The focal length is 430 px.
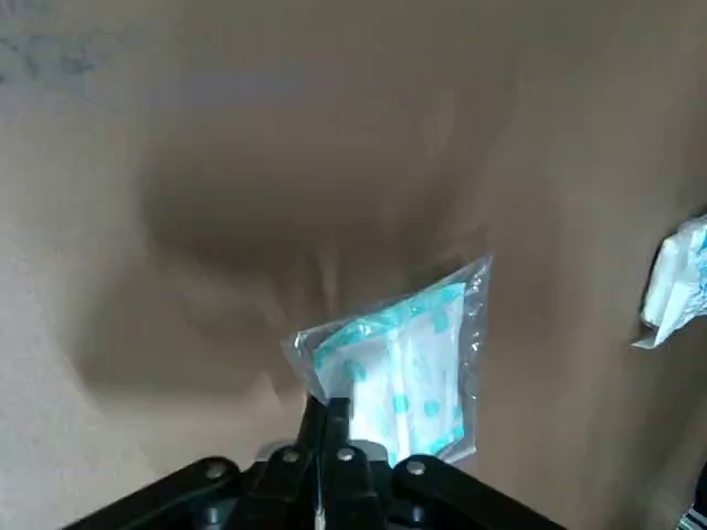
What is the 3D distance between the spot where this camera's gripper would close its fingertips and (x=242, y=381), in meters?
0.04

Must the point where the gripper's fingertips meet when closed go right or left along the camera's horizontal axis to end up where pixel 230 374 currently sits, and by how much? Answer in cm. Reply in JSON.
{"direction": "left", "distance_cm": 3.0}

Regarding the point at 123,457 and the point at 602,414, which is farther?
the point at 602,414

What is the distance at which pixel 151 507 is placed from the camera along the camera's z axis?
0.09m

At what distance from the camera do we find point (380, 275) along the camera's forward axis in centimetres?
15.2

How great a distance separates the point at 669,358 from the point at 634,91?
0.28 m

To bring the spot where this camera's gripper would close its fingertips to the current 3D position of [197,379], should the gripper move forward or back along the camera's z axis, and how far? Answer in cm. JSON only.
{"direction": "back", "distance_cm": 2.9}

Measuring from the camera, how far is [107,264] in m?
0.10

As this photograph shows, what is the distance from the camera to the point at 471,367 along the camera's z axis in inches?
7.90

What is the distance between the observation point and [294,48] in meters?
0.11

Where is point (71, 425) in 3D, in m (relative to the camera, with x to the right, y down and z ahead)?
(-0.075, 0.042, 0.112)

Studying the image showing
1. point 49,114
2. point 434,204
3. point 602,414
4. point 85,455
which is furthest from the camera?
point 602,414

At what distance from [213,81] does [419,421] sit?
140 millimetres

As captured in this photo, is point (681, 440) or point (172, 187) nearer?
point (172, 187)

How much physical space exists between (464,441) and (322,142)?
0.546 feet

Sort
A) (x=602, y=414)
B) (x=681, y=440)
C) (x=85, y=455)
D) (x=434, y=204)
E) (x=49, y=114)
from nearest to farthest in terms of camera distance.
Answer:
(x=49, y=114)
(x=85, y=455)
(x=434, y=204)
(x=602, y=414)
(x=681, y=440)

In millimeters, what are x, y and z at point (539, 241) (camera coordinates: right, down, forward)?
(85, -12, 197)

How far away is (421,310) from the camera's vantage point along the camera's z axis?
0.16m

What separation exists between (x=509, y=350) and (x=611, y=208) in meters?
0.09

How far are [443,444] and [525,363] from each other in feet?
0.26

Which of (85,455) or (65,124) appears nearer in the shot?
(65,124)

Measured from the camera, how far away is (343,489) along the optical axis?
3.60 inches

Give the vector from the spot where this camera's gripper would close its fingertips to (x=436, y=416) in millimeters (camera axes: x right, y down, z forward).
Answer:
(42, 7, 20)

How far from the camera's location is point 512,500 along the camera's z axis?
0.295 feet

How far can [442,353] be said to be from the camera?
0.558ft

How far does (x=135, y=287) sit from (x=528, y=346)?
194 millimetres

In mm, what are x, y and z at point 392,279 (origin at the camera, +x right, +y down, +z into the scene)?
(14, 5, 155)
